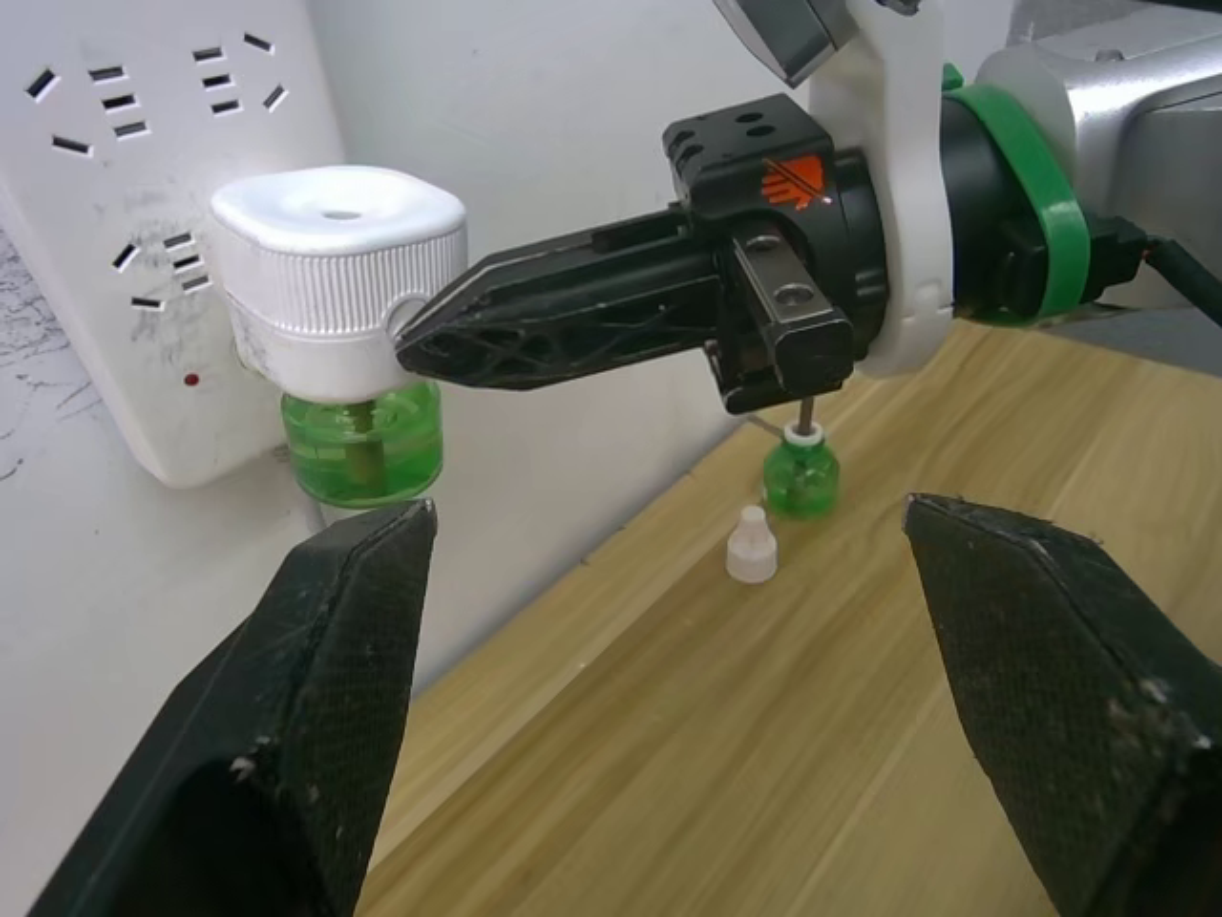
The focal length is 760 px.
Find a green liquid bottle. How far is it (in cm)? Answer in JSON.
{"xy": [358, 440], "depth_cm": 20.6}
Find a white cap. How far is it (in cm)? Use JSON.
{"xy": [753, 547], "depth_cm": 41.8}
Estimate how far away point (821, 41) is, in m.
0.14
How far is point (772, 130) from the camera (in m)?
0.16
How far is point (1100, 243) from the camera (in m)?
0.15
